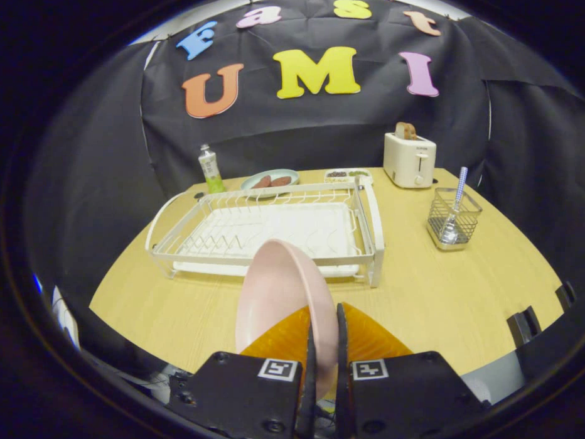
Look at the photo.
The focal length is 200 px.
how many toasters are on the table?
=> just one
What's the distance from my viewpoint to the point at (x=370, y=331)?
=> 9.4 centimetres
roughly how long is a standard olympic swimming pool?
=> 50 metres
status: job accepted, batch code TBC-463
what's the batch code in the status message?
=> the batch code is TBC-463.
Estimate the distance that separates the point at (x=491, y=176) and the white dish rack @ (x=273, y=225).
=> 108.6 centimetres
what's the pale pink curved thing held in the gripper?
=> a bowl or dish
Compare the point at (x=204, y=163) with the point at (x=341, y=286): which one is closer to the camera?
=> the point at (x=341, y=286)
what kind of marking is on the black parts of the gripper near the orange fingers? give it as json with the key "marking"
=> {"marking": "black and white square tags"}
